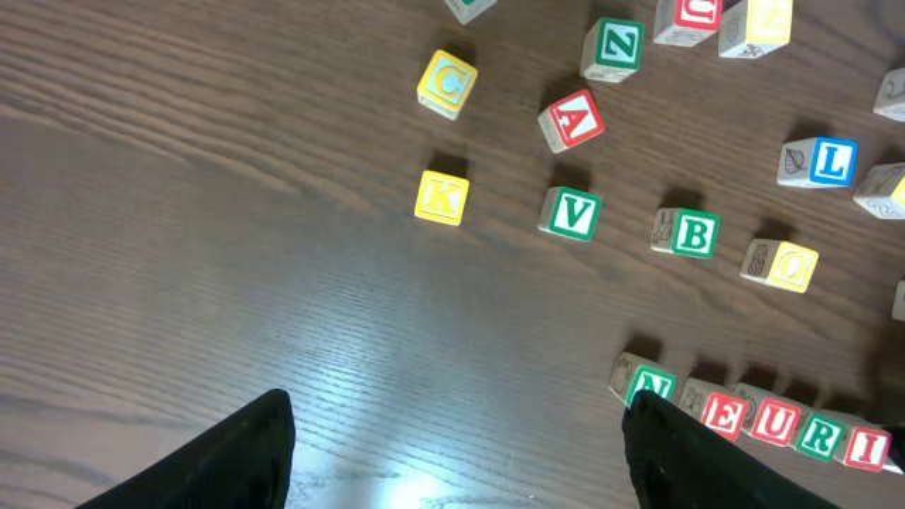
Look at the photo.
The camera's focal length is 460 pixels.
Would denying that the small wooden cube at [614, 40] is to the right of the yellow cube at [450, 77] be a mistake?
yes

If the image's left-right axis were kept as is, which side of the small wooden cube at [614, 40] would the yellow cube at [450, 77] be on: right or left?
left

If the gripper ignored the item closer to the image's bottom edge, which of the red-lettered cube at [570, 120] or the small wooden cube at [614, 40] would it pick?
the small wooden cube

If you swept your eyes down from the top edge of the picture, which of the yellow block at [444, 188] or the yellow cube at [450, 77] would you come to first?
the yellow cube

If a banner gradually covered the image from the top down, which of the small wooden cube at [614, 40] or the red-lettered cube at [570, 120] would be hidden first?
the small wooden cube

